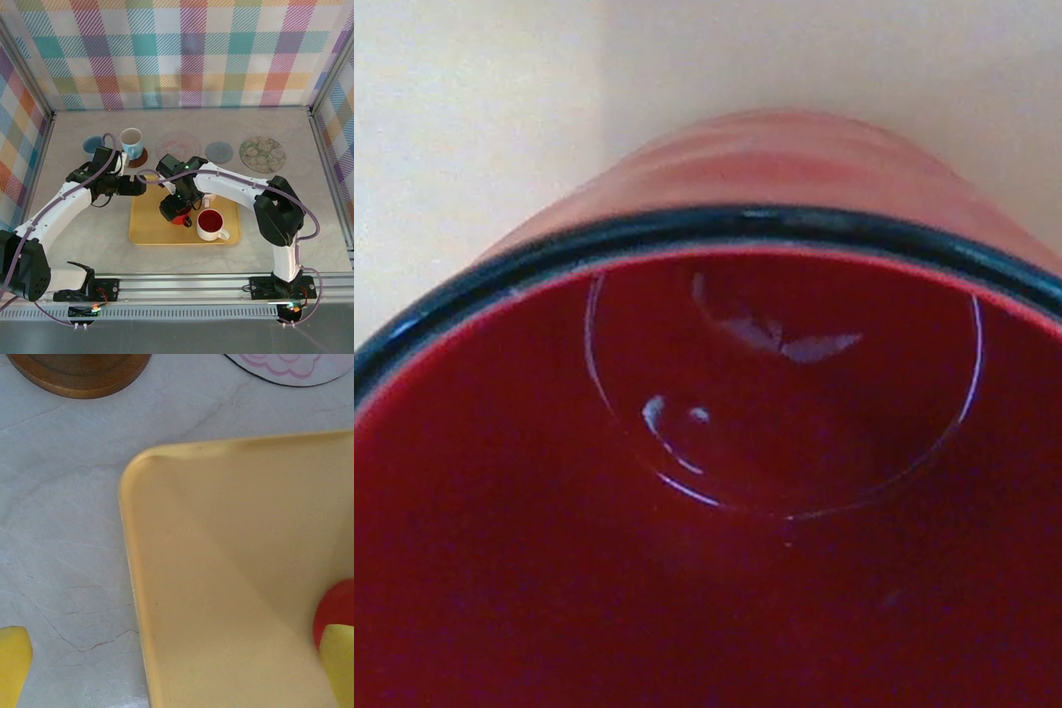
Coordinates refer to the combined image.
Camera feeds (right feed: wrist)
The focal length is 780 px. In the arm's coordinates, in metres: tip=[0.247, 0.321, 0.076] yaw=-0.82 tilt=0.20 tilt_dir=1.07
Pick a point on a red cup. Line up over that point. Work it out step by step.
Red cup: at (778, 434)
Going straight down, the gripper lands at: (776, 385)
Error right in the picture ≈ 0.000 m
Error up in the picture ≈ -0.010 m
Picture right, in the arm's axes = (cos(yaw), sin(yaw)) = (cos(-0.82), sin(-0.82)) = (0.682, -0.731)
Picture up, in the arm's axes = (-sin(yaw), cos(yaw)) = (0.731, 0.682)
Move = error right × picture right + error up × picture up = 0.000 × (0.682, -0.731) + (-0.010) × (0.731, 0.682) = (-0.007, -0.007) m
Goal = tip + move = (0.247, 0.321) + (-0.007, -0.007) = (0.240, 0.314) m
Length of the move = √((-0.007)² + (-0.007)²) = 0.010 m
Lined up already (within 0.02 m)? 0.010 < 0.02, so yes
